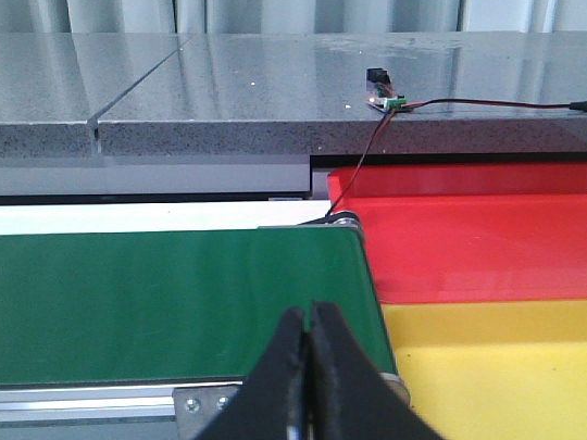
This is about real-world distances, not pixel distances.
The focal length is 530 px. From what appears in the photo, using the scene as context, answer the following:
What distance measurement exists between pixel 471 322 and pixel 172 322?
200mm

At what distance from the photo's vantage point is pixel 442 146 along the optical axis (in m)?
0.55

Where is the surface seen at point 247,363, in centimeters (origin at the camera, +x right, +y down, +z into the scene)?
(-2.3, 7.1, 26.9)

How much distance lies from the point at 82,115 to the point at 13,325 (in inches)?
12.79

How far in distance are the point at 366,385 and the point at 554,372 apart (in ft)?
1.03

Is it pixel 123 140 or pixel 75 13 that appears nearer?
pixel 123 140

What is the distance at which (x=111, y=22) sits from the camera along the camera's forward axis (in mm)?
1124

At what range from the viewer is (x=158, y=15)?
1.08 m

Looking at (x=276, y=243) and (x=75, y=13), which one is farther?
(x=75, y=13)

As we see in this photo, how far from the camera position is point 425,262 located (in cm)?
46.5

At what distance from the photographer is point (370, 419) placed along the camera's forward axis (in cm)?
7.4

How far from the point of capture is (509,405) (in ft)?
1.06

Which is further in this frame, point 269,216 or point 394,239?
point 269,216

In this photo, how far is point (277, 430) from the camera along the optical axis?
0.07 meters

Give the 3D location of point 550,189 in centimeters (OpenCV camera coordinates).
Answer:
(28.1, -3.3, 57.5)

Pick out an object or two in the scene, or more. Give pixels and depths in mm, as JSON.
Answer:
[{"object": "red tray", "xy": [502, 235], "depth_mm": 507}, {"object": "green belt", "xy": [154, 302], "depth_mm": 315}]

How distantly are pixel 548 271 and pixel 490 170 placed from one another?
152mm

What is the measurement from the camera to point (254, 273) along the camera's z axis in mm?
339
